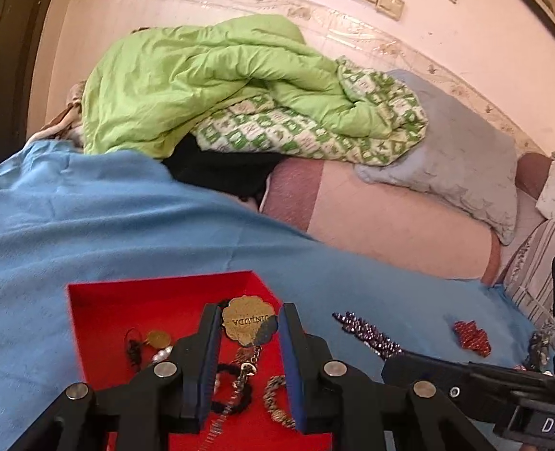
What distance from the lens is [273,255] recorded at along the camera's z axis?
0.518 m

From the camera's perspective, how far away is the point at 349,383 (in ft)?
0.230

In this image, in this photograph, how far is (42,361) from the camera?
0.174 metres

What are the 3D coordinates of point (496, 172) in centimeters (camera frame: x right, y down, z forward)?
(72.0, -17.6, 75.9)

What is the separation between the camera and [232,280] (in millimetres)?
371

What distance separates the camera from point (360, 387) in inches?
2.69

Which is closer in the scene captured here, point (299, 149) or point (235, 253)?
point (235, 253)

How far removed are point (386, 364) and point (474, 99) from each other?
1122mm

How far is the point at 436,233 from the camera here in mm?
720

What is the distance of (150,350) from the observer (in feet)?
0.801

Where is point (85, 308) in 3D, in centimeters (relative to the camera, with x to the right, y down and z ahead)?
(-19.5, 8.5, 24.7)

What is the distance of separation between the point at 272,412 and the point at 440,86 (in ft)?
3.437

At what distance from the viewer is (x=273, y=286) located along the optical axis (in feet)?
1.427

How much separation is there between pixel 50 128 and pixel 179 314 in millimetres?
566

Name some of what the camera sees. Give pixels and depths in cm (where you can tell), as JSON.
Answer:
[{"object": "green quilt", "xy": [229, 84], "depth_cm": 60.6}, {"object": "chain", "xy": [246, 319]}, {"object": "blue cloth", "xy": [13, 276], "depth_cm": 21.7}, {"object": "tray", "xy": [100, 328], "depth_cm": 23.7}, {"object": "grey pillow", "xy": [460, 156], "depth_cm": 71.2}]

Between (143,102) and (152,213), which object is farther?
(143,102)

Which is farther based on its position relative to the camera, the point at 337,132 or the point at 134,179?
the point at 337,132

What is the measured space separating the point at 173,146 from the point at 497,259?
1035mm
